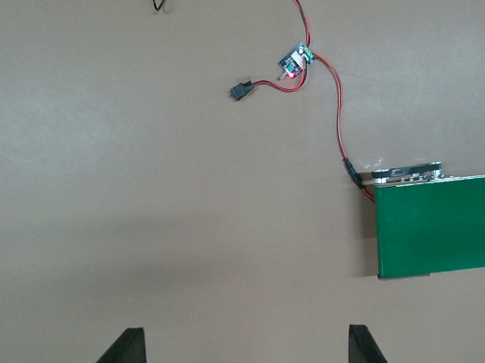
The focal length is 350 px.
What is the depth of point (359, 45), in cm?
56.2
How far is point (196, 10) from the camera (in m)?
0.55
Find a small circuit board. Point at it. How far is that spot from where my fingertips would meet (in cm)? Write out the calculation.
Where the fingertips would meet: pixel (249, 334), depth ~ 16.4 cm
Small circuit board: pixel (300, 57), depth ~ 55.3 cm
Ahead = object depth - fingertip depth = 55.3 - 16.4 = 38.9 cm
Right of the fingertips ~ 5.8 cm
Down from the fingertips ~ -29.9 cm
Straight-line distance = sqrt(ahead**2 + right**2 + down**2) = sqrt(38.9**2 + 5.8**2 + (-29.9)**2) = 49.4 cm
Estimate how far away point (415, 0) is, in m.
0.55
